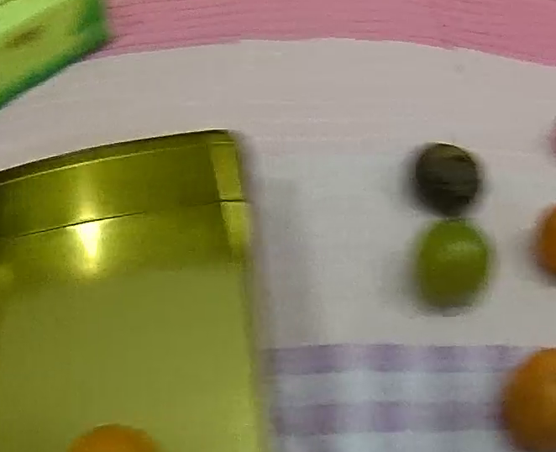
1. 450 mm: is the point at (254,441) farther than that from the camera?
no
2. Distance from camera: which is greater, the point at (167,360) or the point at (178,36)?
the point at (178,36)
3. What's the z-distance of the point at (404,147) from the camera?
roughly 288 mm
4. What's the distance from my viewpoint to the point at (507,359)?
roughly 200 mm
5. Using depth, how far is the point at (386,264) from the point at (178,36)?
roughly 264 mm
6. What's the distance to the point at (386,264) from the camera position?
roughly 236 mm
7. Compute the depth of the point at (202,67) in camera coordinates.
roughly 354 mm
